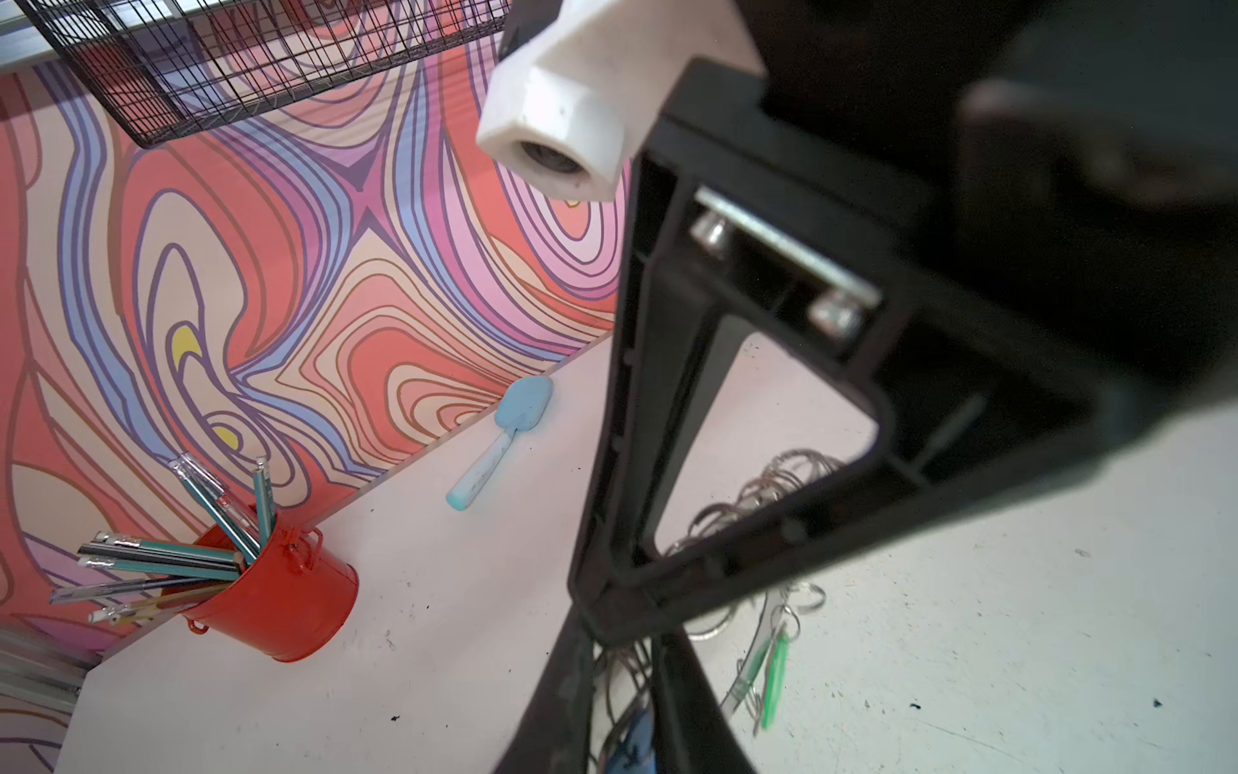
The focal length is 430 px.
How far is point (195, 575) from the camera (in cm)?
37.6
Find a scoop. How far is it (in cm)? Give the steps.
Position in the image: (526, 398)
Opposite edges: (463, 509), (539, 376)
Span in the image = sqrt((539 - 463)^2 + (509 - 376)^2) = 153 px
Physical span ≈ 19.2 cm
Depth = focal length * physical span / span in the image = 430 * 19.2 / 153 = 54.0 cm
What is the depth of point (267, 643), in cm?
39.3
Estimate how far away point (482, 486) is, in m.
0.511
